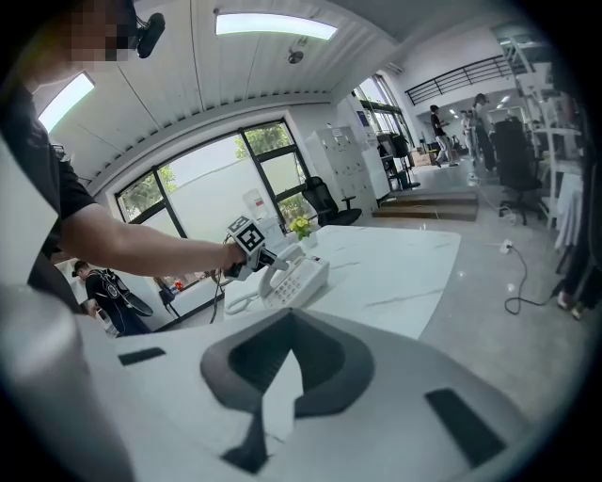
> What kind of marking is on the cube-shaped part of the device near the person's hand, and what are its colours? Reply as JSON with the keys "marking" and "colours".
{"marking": "square fiducial-style pattern", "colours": ["black", "white"]}
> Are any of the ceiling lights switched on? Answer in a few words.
Yes, they are lit.
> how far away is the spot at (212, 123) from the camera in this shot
around 1.7 m
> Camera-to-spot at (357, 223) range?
around 2.5 m
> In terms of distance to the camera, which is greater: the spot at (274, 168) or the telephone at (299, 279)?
the spot at (274, 168)
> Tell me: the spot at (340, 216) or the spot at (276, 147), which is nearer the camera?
the spot at (340, 216)
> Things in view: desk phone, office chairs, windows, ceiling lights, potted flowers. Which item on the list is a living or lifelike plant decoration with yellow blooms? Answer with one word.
Flowers
